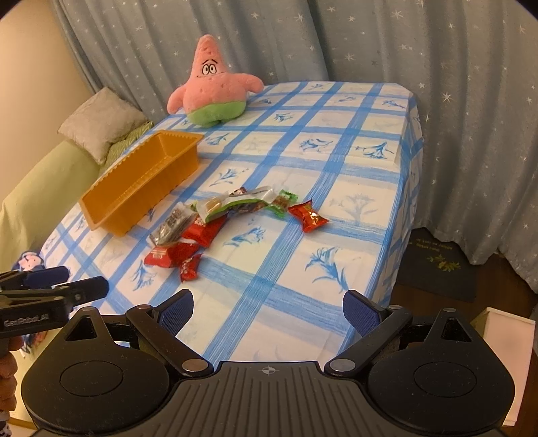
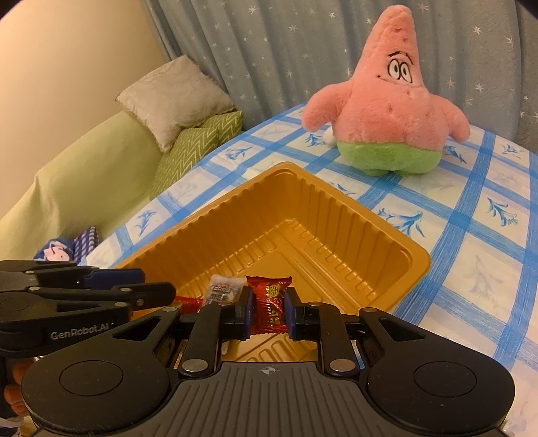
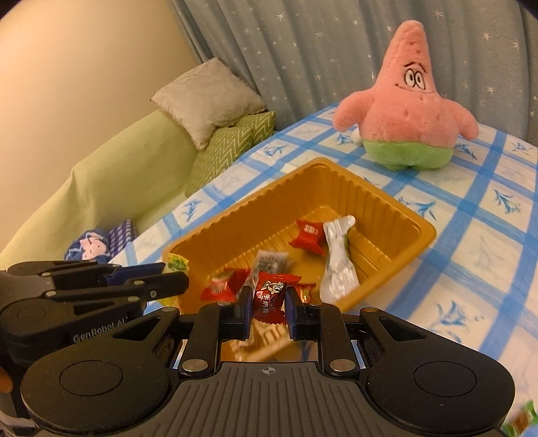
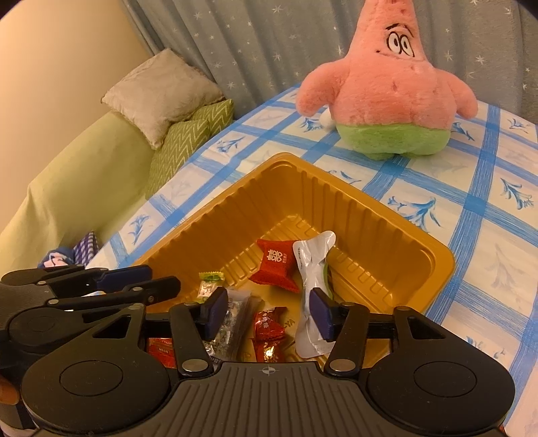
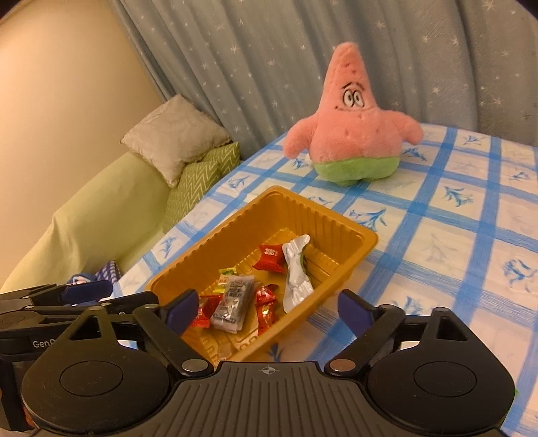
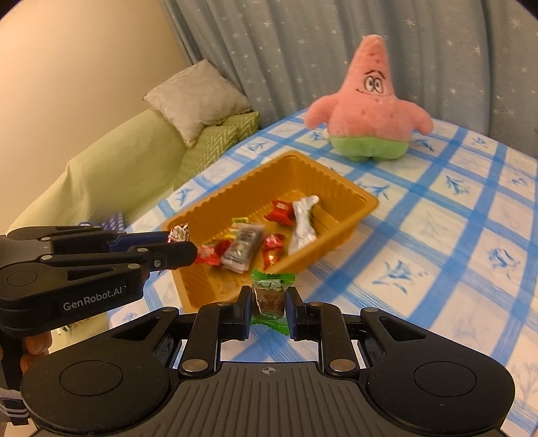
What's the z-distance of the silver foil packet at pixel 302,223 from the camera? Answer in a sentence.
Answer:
Relative to the camera, the silver foil packet at pixel 302,223 sits at a depth of 36.2 centimeters.
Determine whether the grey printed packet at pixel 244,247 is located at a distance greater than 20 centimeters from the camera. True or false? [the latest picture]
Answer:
True.
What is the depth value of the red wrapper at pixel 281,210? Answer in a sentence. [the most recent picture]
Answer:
The z-distance from the camera to the red wrapper at pixel 281,210 is 38.9 centimeters.
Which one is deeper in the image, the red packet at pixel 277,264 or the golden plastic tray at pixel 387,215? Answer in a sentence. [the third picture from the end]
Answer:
From the camera's viewpoint, the farther of the golden plastic tray at pixel 387,215 and the red packet at pixel 277,264 is the red packet.
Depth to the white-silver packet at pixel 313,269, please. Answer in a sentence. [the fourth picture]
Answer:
From the lens, the white-silver packet at pixel 313,269 is about 21.7 centimeters away.
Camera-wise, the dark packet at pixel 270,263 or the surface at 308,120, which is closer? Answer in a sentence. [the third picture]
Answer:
Weighing the dark packet at pixel 270,263 against the surface at 308,120 for camera distance, the nearer is the dark packet at pixel 270,263.
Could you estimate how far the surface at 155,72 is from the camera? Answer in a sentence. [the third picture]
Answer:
In camera coordinates, the surface at 155,72 has a depth of 115.8 centimeters.
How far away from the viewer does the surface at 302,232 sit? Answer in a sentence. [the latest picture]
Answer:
The surface at 302,232 lies at roughly 35.3 centimeters from the camera.
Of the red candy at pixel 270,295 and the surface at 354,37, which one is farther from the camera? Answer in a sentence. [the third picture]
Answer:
Of the surface at 354,37 and the red candy at pixel 270,295, the one farther from the camera is the surface at 354,37.
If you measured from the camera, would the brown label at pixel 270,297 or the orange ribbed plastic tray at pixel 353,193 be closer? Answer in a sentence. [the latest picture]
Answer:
Weighing the brown label at pixel 270,297 against the orange ribbed plastic tray at pixel 353,193 for camera distance, the nearer is the brown label.
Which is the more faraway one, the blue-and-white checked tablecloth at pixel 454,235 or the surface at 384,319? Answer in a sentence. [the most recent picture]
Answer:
Measured from the camera, the farther of the blue-and-white checked tablecloth at pixel 454,235 and the surface at 384,319 is the blue-and-white checked tablecloth at pixel 454,235.
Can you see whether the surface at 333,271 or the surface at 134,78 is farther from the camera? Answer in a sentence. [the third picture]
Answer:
Seen from the camera, of the surface at 333,271 and the surface at 134,78 the further one is the surface at 134,78.
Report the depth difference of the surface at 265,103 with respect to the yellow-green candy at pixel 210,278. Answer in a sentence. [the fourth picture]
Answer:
The camera's distance to the surface at 265,103 is greater than its distance to the yellow-green candy at pixel 210,278 by 27.3 centimeters.
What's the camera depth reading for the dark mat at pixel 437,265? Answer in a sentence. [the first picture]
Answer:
The scene depth at the dark mat at pixel 437,265 is 92.9 centimeters.
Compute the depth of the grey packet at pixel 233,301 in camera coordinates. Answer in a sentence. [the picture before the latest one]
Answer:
The depth of the grey packet at pixel 233,301 is 32.4 centimeters.
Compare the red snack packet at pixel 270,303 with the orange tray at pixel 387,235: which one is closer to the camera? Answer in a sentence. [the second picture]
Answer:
Measured from the camera, the closer of the red snack packet at pixel 270,303 and the orange tray at pixel 387,235 is the red snack packet.
